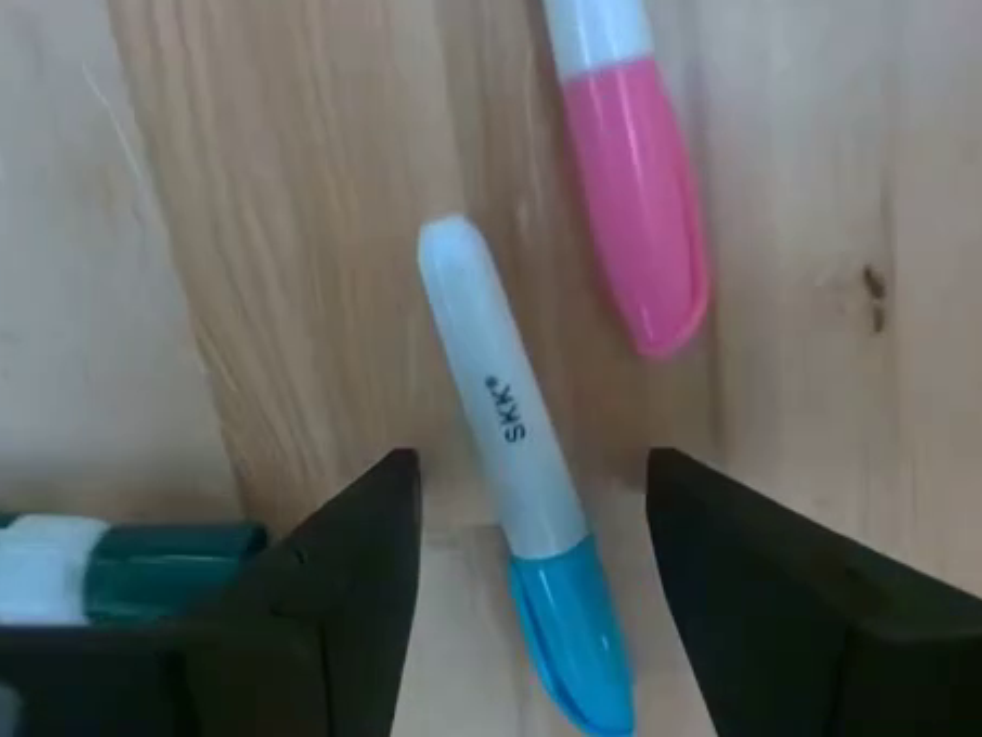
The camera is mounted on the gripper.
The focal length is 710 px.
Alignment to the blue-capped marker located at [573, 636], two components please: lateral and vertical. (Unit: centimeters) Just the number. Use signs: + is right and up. (+0.6, -2.2)
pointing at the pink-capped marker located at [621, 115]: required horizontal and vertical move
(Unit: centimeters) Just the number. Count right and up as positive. (+0.9, +5.2)
